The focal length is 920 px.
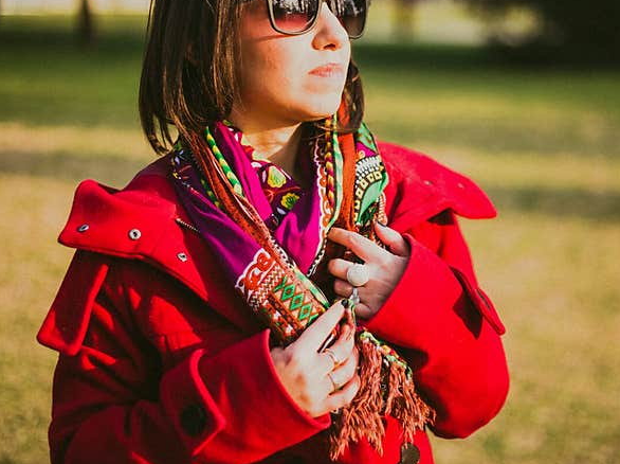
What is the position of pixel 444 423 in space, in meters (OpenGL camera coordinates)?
(0.24, -0.34, -1.65)

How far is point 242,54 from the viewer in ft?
5.19

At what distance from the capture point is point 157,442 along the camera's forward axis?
147 centimetres

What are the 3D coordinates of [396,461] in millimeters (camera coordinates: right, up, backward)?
(154, -407, -1643)

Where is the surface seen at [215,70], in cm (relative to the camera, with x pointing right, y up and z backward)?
(-16, 27, -156)

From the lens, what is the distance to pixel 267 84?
1.56m

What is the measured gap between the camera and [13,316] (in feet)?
18.1

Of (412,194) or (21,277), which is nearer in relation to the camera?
(412,194)

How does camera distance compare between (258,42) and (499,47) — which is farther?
(499,47)

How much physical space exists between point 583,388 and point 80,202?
3874 mm

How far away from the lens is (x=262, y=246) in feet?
4.87

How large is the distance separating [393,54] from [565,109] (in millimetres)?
14637

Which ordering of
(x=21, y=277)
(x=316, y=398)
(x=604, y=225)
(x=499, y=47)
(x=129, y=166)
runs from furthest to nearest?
(x=499, y=47)
(x=129, y=166)
(x=604, y=225)
(x=21, y=277)
(x=316, y=398)

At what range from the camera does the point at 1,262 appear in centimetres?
644

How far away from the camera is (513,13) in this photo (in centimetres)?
2652

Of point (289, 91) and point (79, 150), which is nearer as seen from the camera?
point (289, 91)

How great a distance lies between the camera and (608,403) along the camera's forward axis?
183 inches

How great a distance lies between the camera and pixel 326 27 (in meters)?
1.54

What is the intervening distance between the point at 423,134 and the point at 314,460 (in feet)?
37.0

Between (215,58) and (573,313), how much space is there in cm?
487

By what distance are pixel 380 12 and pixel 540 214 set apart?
185 ft

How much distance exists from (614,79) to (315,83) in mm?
22322

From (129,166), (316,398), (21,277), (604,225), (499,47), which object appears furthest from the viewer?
(499,47)
